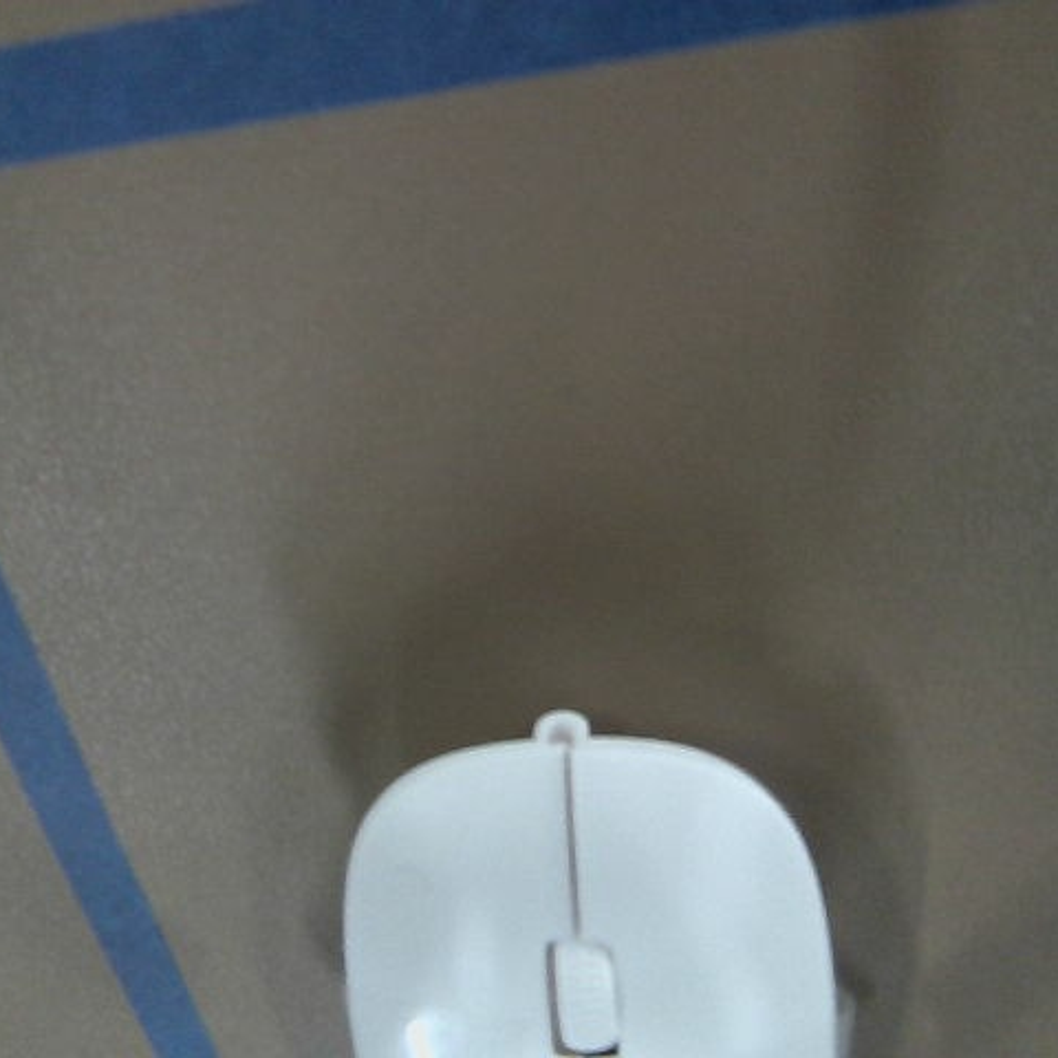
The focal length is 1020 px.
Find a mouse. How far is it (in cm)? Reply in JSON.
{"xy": [585, 904], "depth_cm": 11.9}
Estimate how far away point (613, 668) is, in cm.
12.7
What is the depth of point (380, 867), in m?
0.122
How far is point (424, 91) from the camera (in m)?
0.096
